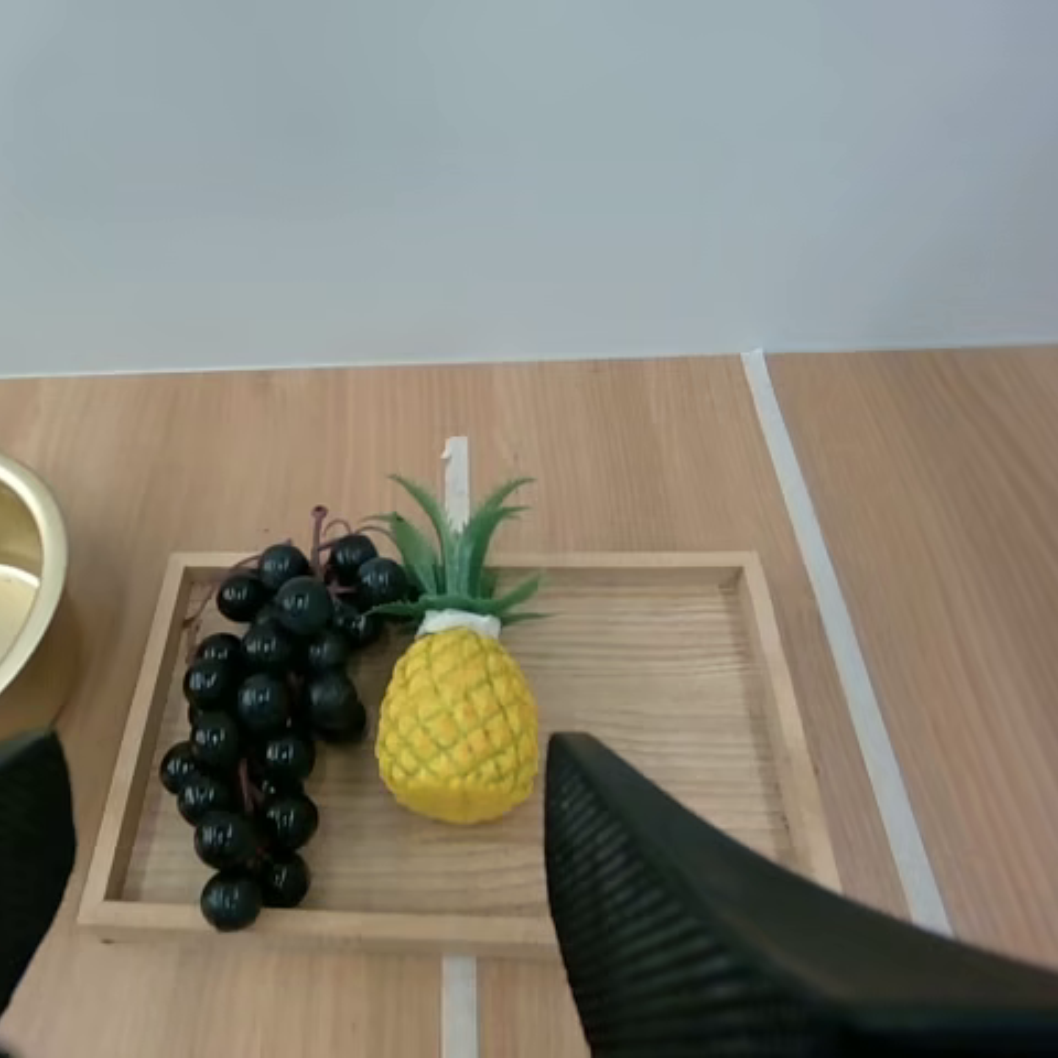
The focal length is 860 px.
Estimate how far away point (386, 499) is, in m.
0.431
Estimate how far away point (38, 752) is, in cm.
10.7
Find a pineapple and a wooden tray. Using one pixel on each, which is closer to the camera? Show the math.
Pineapple: at (457, 726), depth ≈ 28.3 cm
Wooden tray: at (657, 660), depth ≈ 35.6 cm
Comparison: 28.3 < 35.6
Answer: pineapple
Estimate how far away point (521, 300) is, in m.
0.453
